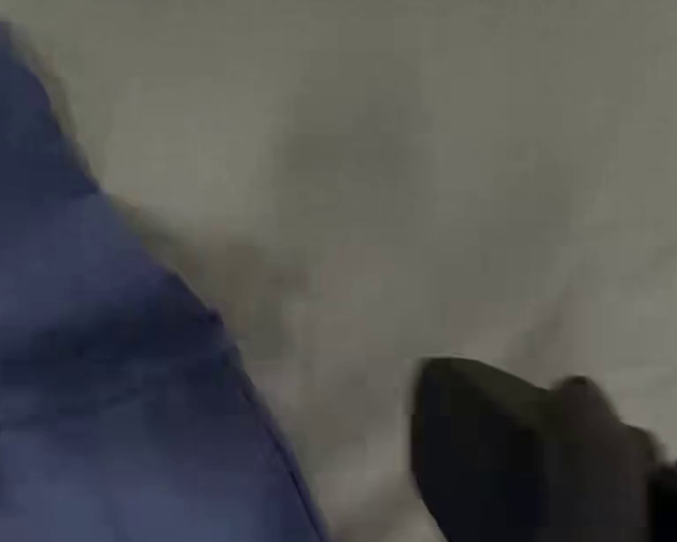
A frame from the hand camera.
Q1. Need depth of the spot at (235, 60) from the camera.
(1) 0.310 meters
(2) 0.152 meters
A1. 2

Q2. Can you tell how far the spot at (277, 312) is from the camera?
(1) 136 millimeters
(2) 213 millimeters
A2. 1

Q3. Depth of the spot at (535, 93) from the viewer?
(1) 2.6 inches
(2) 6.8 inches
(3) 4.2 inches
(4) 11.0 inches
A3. 2

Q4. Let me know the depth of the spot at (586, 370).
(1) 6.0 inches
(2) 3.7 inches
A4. 1

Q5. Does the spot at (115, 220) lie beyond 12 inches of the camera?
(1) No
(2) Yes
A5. 1

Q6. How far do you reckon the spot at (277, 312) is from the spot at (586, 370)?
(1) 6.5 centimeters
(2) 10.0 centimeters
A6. 2

